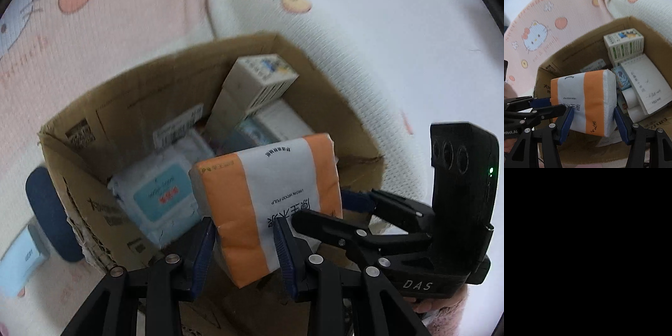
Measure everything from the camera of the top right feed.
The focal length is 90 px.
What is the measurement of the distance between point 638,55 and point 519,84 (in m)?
0.816

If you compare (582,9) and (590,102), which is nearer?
(590,102)

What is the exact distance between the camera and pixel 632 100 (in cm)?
17.2

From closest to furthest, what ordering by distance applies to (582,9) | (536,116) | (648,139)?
(648,139), (536,116), (582,9)

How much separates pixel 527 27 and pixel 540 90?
0.410 metres

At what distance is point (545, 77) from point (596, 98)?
0.681 ft

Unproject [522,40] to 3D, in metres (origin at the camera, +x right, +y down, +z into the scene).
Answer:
(-0.397, -0.258, 0.380)

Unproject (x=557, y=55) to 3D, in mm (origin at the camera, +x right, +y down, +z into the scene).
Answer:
(-86, -78, 226)

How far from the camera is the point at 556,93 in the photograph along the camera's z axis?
5.94 inches

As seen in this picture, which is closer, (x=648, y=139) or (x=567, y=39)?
(x=648, y=139)

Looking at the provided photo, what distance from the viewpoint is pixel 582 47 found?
0.220 m

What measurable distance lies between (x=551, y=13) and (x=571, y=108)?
46.8 centimetres

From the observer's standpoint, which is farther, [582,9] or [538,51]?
[538,51]

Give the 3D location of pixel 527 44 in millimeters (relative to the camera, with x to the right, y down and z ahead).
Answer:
(-363, -236, 402)

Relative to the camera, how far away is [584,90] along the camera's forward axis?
0.119 m

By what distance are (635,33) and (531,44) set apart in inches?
20.50

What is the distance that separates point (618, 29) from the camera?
7.51 inches

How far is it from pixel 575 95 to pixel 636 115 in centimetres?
14.3

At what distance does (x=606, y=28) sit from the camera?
0.621 feet

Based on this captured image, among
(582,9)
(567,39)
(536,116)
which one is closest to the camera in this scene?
(536,116)

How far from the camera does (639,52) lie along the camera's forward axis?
0.616 ft

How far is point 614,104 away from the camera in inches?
4.62

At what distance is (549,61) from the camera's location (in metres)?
0.235
